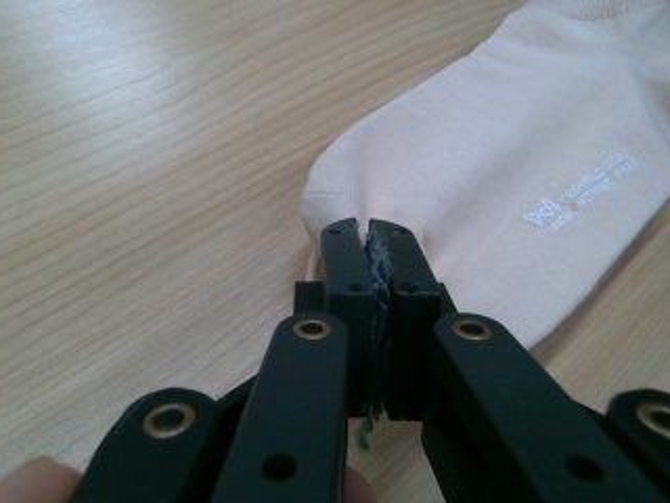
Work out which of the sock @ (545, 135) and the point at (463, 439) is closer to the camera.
The point at (463, 439)
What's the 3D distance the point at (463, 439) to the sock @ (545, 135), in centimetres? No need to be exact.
About 12 centimetres
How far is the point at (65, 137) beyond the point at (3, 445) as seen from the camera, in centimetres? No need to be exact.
About 5 centimetres
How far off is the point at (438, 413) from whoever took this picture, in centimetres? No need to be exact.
About 7 centimetres
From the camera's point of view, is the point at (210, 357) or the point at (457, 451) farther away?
The point at (210, 357)
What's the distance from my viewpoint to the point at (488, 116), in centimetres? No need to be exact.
About 15 centimetres
